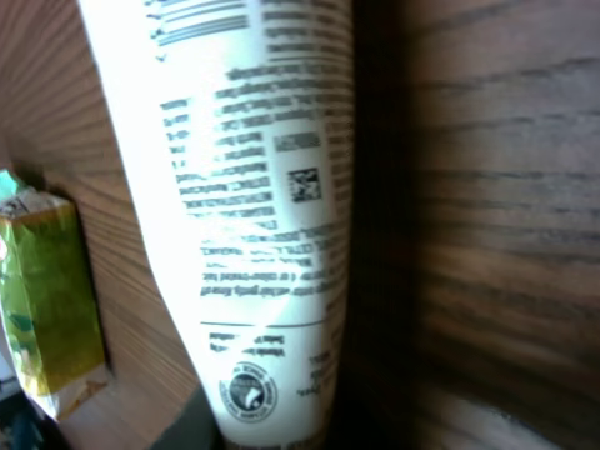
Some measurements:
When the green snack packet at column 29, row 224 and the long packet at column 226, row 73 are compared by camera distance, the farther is the green snack packet.
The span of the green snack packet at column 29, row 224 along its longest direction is 14 cm.
